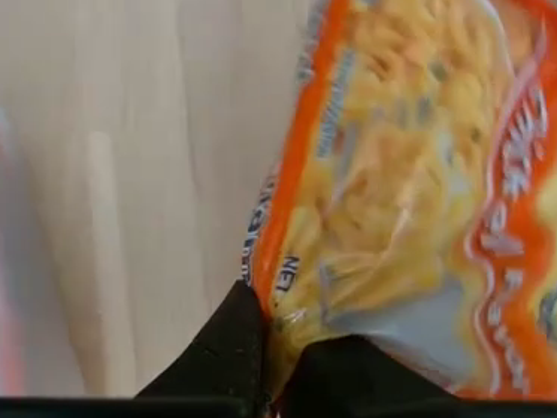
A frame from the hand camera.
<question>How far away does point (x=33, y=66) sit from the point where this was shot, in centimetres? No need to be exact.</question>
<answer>20cm</answer>
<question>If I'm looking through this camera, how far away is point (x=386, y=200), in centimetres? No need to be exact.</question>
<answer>10cm</answer>
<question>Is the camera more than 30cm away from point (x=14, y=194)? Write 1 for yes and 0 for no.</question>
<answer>0</answer>
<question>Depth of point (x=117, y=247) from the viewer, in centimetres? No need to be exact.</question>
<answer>19cm</answer>
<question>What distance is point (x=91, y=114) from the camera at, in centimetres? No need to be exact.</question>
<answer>19cm</answer>
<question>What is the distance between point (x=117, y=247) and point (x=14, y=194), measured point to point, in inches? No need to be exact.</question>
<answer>2in</answer>
